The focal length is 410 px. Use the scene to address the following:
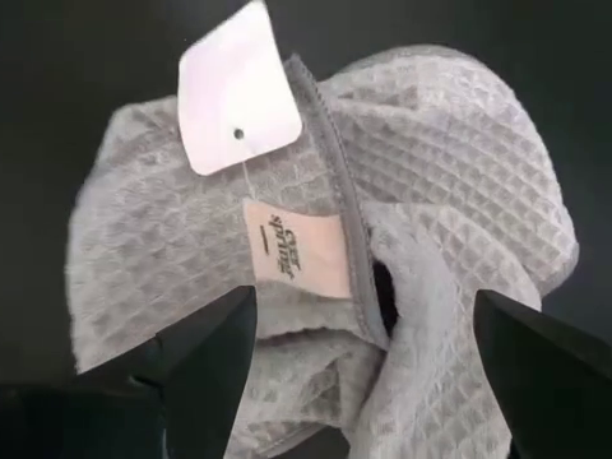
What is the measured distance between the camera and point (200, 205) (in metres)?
0.124

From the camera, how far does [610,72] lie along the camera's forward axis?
0.166 metres

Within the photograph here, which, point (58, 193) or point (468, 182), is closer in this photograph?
point (468, 182)

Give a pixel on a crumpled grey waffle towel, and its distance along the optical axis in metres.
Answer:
[342, 191], 0.117 metres

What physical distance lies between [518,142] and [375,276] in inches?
3.17

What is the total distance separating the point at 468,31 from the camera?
0.527 ft

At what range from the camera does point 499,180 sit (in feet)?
0.487

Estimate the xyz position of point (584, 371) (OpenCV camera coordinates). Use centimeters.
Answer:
(4.6, 2.3, 6.4)

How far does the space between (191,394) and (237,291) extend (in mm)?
36

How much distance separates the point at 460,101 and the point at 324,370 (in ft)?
0.340

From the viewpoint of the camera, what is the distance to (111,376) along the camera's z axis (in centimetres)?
6.1

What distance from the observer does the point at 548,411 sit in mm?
73

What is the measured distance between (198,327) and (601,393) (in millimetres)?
69

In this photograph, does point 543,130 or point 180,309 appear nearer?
point 180,309

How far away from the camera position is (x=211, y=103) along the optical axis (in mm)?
123

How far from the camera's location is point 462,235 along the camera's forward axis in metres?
0.142

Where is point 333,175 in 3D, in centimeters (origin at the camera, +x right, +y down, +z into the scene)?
(0.8, -1.5, 11.8)

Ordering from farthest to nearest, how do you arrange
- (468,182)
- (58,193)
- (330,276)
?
(58,193) → (468,182) → (330,276)
